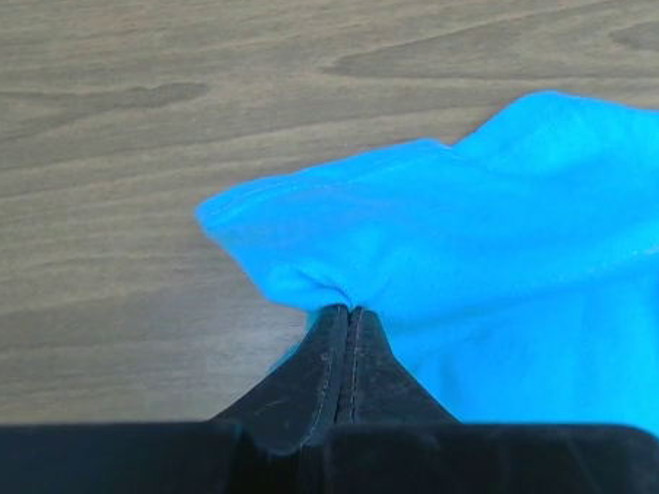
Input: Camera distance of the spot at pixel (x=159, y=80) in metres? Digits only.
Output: 0.249
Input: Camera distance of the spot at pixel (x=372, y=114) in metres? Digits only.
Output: 0.237
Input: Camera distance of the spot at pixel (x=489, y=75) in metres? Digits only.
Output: 0.235
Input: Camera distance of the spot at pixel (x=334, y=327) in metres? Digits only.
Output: 0.125
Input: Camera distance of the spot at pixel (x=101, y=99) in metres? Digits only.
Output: 0.250
